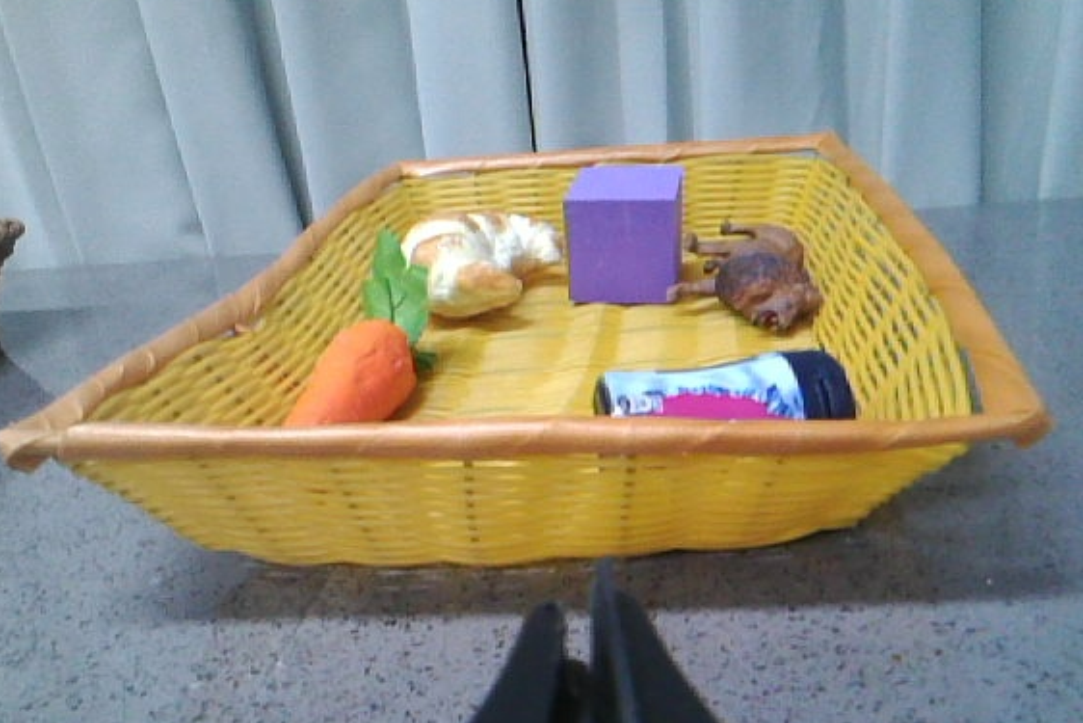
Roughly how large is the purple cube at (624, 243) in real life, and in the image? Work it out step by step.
Actual span ≈ 7.9 cm
Edges: (624, 166), (624, 303)
Span in the image = 303 − 166 = 137 px
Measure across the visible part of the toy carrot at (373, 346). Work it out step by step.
Actual span ≈ 3.5 cm
Edges: (343, 331), (415, 367)
Span in the image = √((415 − 343)² + (367 − 331)²) = 80 px
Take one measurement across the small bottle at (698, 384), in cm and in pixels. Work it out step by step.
Actual span ≈ 7.9 cm
Edges: (598, 384), (848, 384)
Span in the image = 848 − 598 = 250 px
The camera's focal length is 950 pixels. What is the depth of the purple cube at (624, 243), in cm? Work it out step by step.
Depth = focal length × actual span / span in the image = 950 × 7.9 / 137 = 54.8 cm
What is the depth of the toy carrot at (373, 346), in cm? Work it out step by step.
Depth = focal length × actual span / span in the image = 950 × 3.5 / 80 = 41.6 cm
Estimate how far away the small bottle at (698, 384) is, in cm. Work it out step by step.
Depth = focal length × actual span / span in the image = 950 × 7.9 / 250 = 30.0 cm
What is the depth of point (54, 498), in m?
0.40
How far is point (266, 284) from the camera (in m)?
0.45
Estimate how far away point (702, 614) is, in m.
0.28
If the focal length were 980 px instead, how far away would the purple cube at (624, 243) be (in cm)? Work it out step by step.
Depth = focal length × actual span / span in the image = 980 × 7.9 / 137 = 56.5 cm
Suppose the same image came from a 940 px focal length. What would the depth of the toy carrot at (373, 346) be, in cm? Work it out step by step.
Depth = focal length × actual span / span in the image = 940 × 3.5 / 80 = 41.1 cm
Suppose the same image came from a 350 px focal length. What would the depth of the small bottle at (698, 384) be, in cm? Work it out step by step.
Depth = focal length × actual span / span in the image = 350 × 7.9 / 250 = 11.1 cm
